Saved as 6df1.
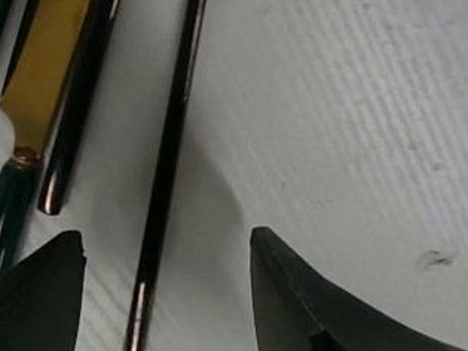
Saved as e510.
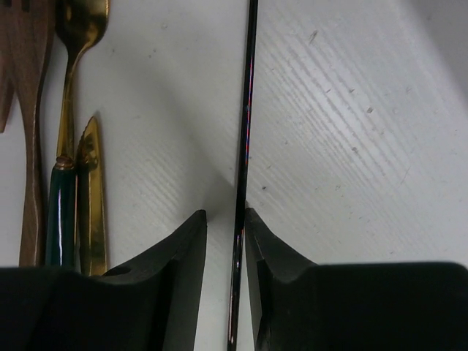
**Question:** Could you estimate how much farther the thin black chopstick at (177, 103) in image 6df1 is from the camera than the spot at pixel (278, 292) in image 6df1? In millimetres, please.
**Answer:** Approx. 49 millimetres.

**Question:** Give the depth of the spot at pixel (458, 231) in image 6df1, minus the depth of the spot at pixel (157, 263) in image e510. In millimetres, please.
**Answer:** 89 millimetres.

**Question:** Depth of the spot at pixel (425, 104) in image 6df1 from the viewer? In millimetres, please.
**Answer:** Approx. 159 millimetres.

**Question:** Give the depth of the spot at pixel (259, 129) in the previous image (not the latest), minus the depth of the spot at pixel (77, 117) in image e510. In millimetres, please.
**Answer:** 27 millimetres.

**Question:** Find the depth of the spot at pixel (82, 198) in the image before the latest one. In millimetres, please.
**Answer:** Approx. 160 millimetres.

